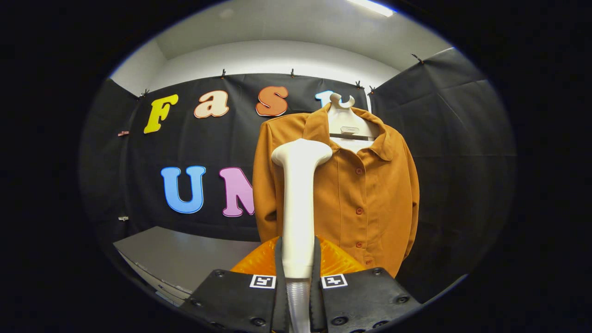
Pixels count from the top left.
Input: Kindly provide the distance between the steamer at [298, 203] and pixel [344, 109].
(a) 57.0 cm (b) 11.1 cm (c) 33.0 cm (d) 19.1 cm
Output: c
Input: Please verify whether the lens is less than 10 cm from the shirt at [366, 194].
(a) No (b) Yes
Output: a
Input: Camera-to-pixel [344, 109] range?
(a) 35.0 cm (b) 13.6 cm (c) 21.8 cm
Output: a
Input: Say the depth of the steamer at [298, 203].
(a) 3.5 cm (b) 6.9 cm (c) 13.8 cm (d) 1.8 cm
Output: c
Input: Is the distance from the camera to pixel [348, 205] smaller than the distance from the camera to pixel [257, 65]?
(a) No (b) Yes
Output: b
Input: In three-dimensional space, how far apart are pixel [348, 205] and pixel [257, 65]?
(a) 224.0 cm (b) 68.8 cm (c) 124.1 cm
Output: c
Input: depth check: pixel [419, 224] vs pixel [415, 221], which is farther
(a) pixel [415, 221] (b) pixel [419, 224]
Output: b
